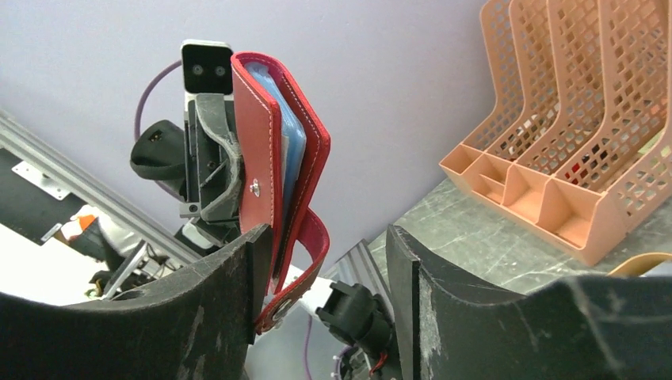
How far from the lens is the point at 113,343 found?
50 millimetres

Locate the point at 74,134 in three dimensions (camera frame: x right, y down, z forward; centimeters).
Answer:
(-51.8, -10.4, 65.9)

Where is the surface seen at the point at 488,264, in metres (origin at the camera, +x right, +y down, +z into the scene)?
(0.250, 0.131, 0.585)

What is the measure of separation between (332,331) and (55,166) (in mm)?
604

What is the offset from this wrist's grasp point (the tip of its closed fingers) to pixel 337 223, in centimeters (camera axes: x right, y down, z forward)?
(-0.5, 6.8, 70.1)

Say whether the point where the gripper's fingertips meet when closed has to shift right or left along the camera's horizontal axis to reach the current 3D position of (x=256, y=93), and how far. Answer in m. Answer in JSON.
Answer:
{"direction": "left", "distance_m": 0.027}

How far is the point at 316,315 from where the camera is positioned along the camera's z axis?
0.545m

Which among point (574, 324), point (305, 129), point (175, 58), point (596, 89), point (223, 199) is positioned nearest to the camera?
point (574, 324)

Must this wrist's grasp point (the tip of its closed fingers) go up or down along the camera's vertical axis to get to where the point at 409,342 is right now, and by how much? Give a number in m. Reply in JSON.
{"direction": "down", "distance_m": 0.025}

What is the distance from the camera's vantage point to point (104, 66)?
0.628 m

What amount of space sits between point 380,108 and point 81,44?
22.79 inches

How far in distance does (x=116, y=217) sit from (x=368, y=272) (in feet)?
1.782

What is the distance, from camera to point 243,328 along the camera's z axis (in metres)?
0.103

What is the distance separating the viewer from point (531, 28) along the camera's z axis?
2.013 ft

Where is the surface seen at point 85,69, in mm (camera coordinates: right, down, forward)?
(-470, -218, 623)

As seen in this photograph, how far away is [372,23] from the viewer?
693mm

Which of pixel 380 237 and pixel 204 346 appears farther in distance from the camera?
pixel 380 237

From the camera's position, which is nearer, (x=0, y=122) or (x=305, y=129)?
(x=305, y=129)

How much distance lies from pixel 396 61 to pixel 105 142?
2.016ft

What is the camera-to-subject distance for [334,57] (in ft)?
2.306

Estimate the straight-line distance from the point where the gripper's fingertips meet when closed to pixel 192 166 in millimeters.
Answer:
170

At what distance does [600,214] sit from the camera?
0.439m

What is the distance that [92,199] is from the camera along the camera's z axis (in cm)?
67.8

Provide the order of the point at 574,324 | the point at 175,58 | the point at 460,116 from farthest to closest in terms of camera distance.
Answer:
1. the point at 460,116
2. the point at 175,58
3. the point at 574,324

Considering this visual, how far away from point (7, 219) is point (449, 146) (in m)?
1.040

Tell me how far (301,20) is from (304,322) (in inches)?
26.09

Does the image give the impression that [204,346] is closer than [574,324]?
No
